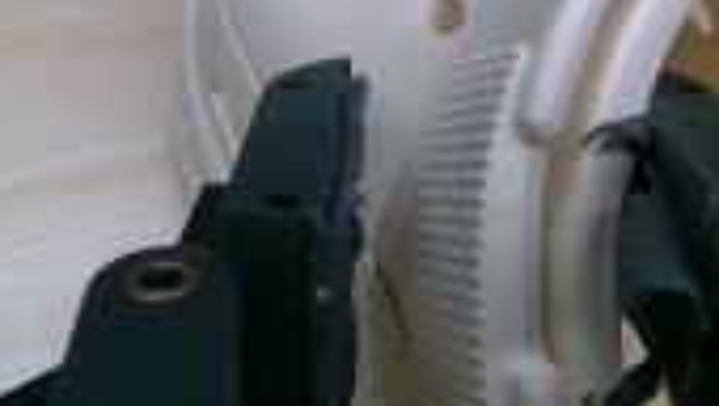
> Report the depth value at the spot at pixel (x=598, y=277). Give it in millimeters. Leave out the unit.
86
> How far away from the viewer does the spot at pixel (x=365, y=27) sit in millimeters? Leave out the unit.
139
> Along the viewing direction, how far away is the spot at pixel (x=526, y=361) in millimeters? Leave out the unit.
86
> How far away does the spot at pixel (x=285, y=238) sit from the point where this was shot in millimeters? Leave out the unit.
78
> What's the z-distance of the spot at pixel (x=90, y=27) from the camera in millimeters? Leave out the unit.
215
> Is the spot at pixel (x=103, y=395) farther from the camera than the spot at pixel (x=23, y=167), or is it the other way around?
spot at pixel (x=23, y=167)
